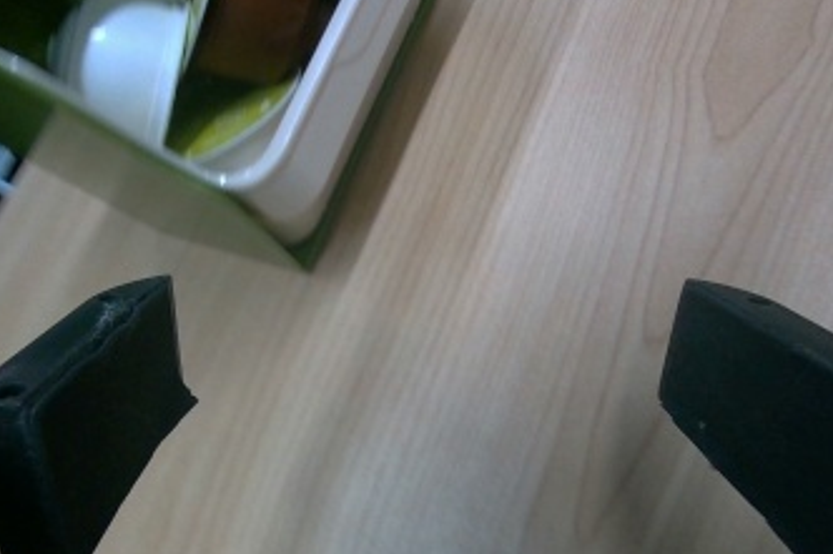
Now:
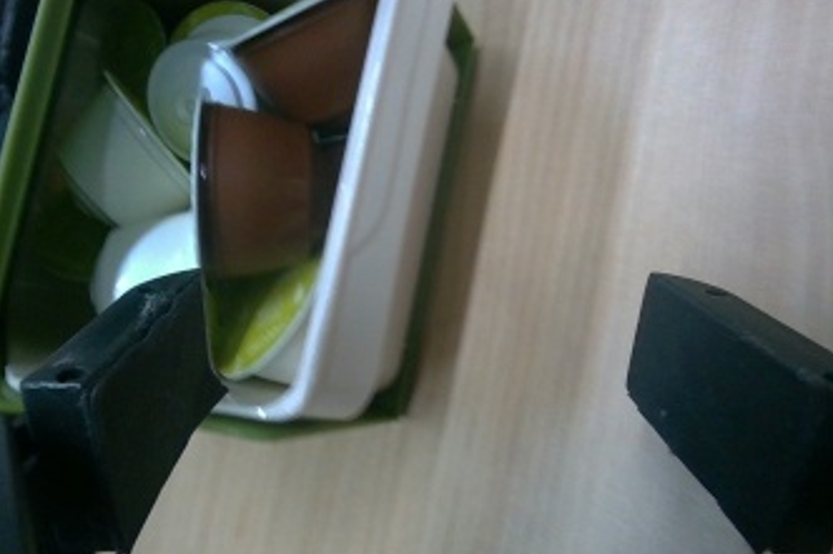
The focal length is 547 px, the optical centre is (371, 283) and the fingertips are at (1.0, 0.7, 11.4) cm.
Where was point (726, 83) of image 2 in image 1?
[629, 37]
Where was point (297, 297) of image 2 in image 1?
[263, 107]
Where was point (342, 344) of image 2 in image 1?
[305, 138]
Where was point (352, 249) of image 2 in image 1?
[337, 62]
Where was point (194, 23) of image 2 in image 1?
out of view
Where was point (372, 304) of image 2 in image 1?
[335, 118]
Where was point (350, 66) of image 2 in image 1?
out of view
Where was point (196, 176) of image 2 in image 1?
out of view
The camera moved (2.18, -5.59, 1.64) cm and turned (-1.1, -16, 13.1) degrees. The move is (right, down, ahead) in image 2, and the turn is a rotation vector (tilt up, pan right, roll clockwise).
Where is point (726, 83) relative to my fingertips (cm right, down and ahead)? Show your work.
In image 1: (629, 37)
Lens distortion: small
Without the rotation = (629, 37) rotated by (1.1, 16, -13.1) degrees = (770, -104)
Parallax in y = -104 - 83 = -187 px
Pixels from centre = -104 - 283 = -387 px
Depth = (focal length * move down - pixels from centre * move ahead) / parallax = (547 * (-5.59) - (-387) * 1.64) / (-187) = (-3057.73 - (-634.68)) / (-187) = -2423.05 / (-187) = 13.0 cm
Right of the camera: about 8.6 cm
Down from the camera: about -4.8 cm
From the fingertips = (right, down, depth) - fingertips = (8.6, -4.8, 13.0) - (1.0, 0.7, 11.4) = (7.6, -5.5, 1.6) cm
Would the fingertips close on that exact spot? no
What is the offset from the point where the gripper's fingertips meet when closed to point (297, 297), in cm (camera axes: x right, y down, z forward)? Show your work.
In image 1: (263, 107)
Lens distortion: small
Without the rotation = (263, 107) rotated by (1.1, 16, -13.1) degrees = (378, 111)
Parallax in y = 111 - 297 = -186 px
Pixels from centre = 111 - 283 = -172 px
Depth = (focal length * move down - pixels from centre * move ahead) / parallax = (547 * (-5.59) - (-172) * 1.64) / (-186) = (-3057.73 - (-282.08)) / (-186) = -2775.65 / (-186) = 14.9 cm
Right of the camera = (x - centre x) * depth / focal length = (297 - 371) * 14.9 / 547 = -2.0 cm
Down from the camera = (y - centre y) * depth / focal length = (297 - 283) * 14.9 / 547 = 0.4 cm
From the fingertips = (right, down, depth) - fingertips = (-2.0, 0.4, 14.9) - (1.0, 0.7, 11.4) = (-3.0, -0.3, 3.5) cm
Would the fingertips close on that exact spot? no
